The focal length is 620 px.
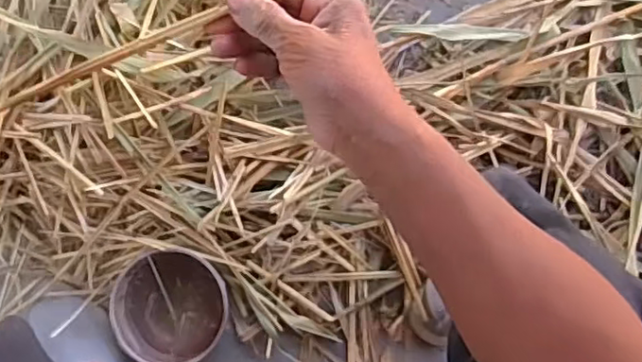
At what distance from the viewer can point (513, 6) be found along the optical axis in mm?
962

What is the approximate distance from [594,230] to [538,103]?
0.652 feet

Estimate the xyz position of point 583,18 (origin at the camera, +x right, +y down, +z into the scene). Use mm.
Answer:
(399, -247, 965)

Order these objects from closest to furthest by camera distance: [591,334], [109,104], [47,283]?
[591,334]
[109,104]
[47,283]

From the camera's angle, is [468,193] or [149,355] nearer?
[468,193]

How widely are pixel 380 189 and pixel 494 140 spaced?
1.642ft

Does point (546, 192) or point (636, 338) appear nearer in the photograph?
point (636, 338)

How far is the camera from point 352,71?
14.23 inches

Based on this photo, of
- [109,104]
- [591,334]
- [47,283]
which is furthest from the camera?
[47,283]

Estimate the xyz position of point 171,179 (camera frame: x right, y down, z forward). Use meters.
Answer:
(-0.212, -0.003, 0.867)

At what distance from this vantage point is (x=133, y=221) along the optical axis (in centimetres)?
86.2

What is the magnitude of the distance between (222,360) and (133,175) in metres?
0.305

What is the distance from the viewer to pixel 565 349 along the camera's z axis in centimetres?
35.1

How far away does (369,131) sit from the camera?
36.6cm

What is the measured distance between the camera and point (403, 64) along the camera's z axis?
0.956 m

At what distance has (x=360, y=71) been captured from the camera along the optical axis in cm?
36.4

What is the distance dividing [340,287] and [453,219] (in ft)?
1.792

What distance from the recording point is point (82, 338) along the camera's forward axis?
0.846 meters

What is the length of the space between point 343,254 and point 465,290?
0.512 metres

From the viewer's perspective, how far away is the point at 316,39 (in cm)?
36.5

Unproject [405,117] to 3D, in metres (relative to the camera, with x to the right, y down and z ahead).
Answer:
(0.049, -0.037, 0.365)

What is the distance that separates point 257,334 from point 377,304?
17.8cm

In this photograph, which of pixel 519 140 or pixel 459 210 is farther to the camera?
pixel 519 140
